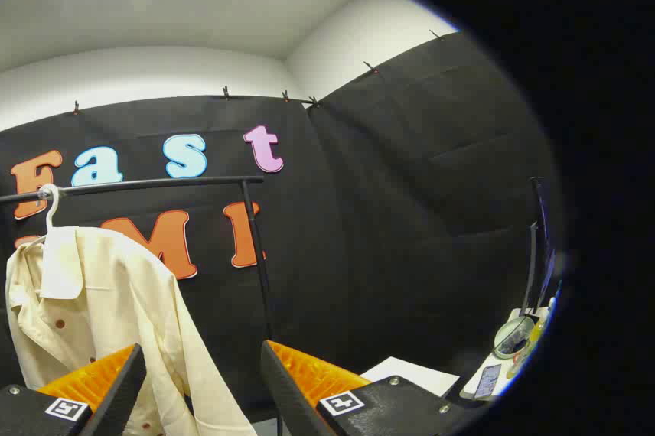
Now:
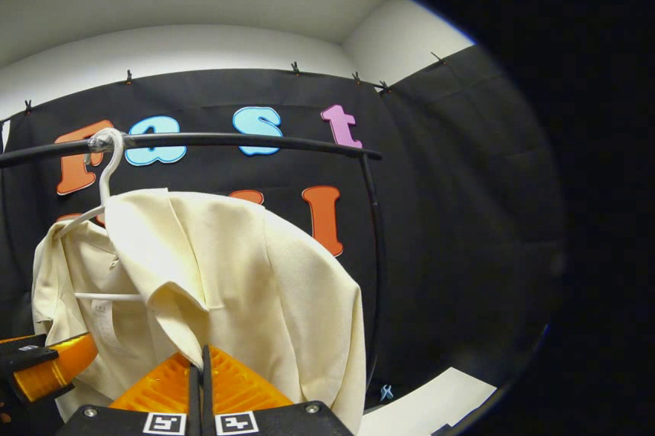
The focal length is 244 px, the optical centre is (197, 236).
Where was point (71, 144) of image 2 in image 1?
[24, 195]
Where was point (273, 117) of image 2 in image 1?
[199, 143]
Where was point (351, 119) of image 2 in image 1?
[273, 138]
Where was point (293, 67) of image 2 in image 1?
[224, 92]
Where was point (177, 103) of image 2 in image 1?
[116, 134]
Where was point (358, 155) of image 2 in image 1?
[239, 182]
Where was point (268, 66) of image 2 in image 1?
[203, 91]
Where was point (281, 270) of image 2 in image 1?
[130, 265]
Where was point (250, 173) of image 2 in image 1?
[179, 194]
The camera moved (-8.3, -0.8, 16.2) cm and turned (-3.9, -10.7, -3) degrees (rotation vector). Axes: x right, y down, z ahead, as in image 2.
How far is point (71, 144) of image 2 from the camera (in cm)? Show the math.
In image 1: (24, 195)
Lens distortion: too large to triangulate
Depth by eye ≈ 22.9 cm
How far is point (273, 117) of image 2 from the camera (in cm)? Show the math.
In image 1: (199, 143)
Lens distortion: too large to triangulate
Depth by eye ≈ 90.3 cm
